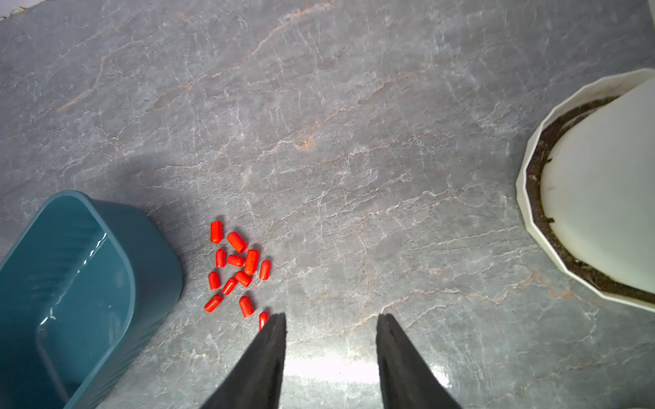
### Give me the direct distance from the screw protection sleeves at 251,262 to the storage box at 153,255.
99 millimeters

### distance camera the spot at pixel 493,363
194 millimeters

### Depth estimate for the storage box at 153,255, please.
233 millimeters

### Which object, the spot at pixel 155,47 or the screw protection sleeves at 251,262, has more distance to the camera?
the spot at pixel 155,47

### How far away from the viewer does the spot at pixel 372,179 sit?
232 millimeters

